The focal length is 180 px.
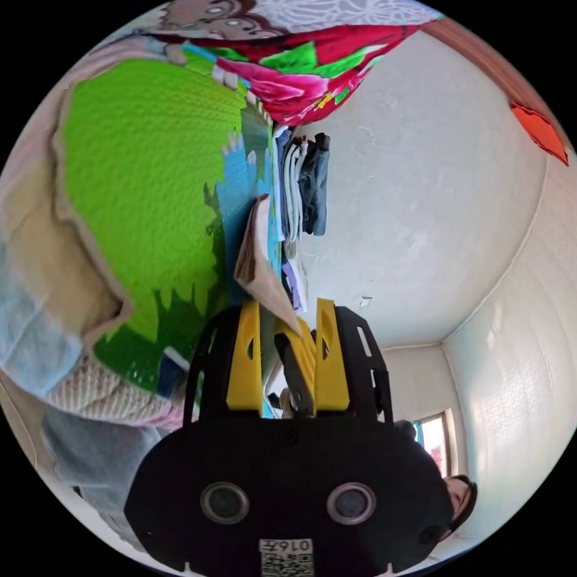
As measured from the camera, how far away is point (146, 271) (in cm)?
6.8

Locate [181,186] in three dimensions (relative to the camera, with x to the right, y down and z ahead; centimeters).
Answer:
(-6.2, -5.9, 8.2)

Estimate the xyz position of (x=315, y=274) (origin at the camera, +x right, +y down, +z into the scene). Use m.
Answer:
(0.217, -0.111, 1.428)

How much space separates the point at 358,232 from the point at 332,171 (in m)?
0.45

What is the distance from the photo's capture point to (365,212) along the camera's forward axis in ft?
3.35

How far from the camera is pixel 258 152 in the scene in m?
0.24

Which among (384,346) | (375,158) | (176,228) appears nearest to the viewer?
(176,228)

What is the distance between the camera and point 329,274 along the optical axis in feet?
4.64

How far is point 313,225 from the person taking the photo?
2.259 ft

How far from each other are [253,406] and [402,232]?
1.39 m

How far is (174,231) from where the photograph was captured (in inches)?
3.35

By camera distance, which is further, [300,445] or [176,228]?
[176,228]

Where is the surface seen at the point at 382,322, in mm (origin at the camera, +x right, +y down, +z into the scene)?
(1084, 380, 1842)

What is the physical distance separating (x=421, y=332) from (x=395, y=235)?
1692 mm

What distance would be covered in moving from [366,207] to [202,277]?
3.783ft

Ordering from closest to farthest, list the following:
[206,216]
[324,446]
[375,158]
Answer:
1. [324,446]
2. [206,216]
3. [375,158]

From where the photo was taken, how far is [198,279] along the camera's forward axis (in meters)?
0.12

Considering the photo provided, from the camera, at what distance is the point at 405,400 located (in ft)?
5.64

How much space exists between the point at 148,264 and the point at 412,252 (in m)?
1.55

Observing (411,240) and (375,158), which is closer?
(375,158)

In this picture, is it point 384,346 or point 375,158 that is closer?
point 375,158

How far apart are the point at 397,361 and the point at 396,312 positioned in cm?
95.9

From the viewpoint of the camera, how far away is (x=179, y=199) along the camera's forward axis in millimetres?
84
